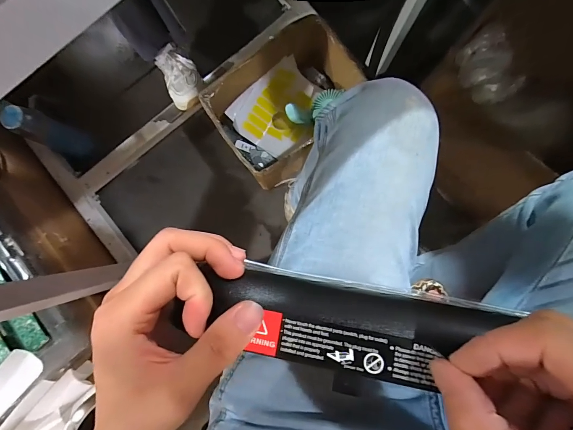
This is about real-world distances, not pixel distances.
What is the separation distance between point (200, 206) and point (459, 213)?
735 millimetres

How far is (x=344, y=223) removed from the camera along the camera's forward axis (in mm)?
304

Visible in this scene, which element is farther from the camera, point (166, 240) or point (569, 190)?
point (569, 190)

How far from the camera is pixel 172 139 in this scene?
3.102 ft

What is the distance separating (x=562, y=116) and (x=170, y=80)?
89.1cm

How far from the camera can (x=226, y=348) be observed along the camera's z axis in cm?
15.8

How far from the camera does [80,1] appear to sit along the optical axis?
0.524 feet

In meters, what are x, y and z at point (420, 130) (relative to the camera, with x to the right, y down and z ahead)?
(0.131, -0.082, 0.320)

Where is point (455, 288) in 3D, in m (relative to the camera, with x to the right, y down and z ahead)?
(0.233, 0.102, 0.452)

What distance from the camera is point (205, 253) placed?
18.3cm

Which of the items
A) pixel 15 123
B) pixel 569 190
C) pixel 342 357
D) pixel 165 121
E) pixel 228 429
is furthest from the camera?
pixel 165 121

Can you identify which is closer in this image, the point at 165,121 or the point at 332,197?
the point at 332,197

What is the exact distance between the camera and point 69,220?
77.6 centimetres

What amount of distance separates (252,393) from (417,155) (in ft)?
0.886

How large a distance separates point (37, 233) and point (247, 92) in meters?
0.564

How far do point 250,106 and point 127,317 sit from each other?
75.0 cm

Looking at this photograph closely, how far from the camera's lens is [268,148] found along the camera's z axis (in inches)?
34.14

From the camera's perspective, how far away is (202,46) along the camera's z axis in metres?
0.927

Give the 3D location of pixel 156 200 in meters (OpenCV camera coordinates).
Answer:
(-0.388, -0.042, 0.963)

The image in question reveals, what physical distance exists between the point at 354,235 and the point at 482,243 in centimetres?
24.2

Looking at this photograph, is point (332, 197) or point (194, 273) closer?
point (194, 273)

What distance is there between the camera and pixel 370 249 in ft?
0.992

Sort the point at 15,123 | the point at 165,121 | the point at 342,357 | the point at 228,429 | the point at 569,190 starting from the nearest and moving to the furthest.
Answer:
the point at 342,357 → the point at 228,429 → the point at 569,190 → the point at 15,123 → the point at 165,121
